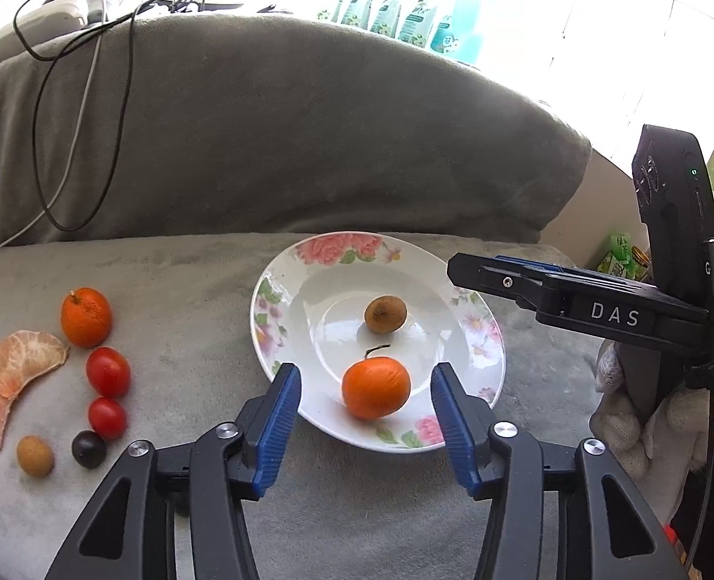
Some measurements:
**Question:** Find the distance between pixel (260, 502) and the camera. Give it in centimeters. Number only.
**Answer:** 13.1

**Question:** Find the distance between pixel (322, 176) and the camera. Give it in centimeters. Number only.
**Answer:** 28.2

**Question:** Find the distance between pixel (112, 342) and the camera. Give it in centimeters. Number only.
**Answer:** 16.4

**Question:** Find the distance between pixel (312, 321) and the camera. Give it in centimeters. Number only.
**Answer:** 21.7

